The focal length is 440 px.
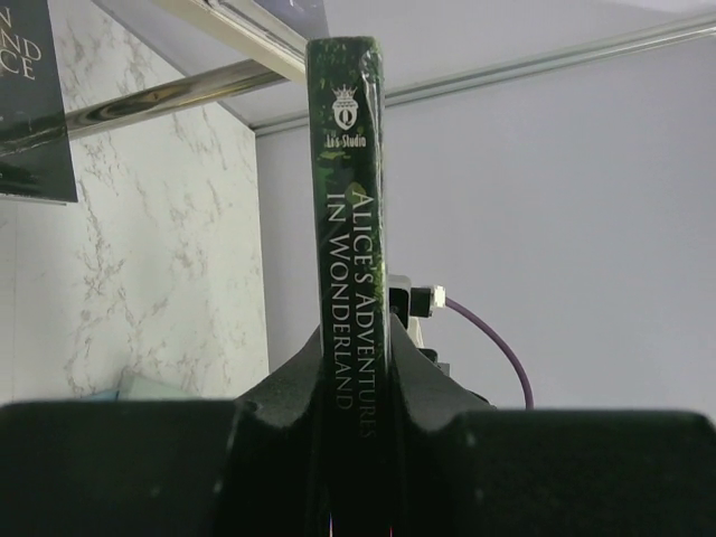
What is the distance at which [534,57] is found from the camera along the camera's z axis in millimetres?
836

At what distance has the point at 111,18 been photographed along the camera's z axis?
612 mm

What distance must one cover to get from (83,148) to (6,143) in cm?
24.2

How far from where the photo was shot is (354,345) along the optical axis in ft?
0.300

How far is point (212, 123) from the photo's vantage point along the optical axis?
82.8cm

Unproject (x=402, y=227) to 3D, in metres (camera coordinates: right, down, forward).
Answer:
(0.078, -0.089, 0.912)

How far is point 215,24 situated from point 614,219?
2.604 ft

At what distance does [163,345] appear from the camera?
629 mm

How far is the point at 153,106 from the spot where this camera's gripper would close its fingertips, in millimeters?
345

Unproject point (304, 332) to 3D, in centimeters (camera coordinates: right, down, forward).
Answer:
(-12.8, 13.3, 93.8)

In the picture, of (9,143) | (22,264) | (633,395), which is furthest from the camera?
(633,395)

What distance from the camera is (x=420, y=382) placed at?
90mm

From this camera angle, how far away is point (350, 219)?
0.285ft

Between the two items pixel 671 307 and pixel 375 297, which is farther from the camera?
pixel 671 307

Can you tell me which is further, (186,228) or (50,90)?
(186,228)

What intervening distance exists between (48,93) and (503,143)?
0.752 meters

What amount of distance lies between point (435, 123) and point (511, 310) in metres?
0.413

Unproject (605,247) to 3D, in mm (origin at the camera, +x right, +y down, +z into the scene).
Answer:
(444, -42, 801)

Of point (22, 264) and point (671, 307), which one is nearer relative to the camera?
point (22, 264)

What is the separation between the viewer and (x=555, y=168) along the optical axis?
83.9 cm

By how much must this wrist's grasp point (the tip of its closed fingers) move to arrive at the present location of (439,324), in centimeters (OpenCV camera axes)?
(15.0, 9.0, 72.2)

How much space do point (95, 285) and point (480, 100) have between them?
765 millimetres

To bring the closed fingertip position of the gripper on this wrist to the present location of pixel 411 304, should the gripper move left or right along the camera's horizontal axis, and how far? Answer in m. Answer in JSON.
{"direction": "right", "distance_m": 0.039}

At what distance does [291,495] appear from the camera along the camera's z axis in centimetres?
6.1

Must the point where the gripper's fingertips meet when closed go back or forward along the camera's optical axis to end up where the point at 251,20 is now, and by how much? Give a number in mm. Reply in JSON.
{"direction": "forward", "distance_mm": 76}

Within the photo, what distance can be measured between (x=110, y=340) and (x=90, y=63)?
362 millimetres

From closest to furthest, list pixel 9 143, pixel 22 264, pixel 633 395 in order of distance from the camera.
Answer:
pixel 9 143
pixel 22 264
pixel 633 395
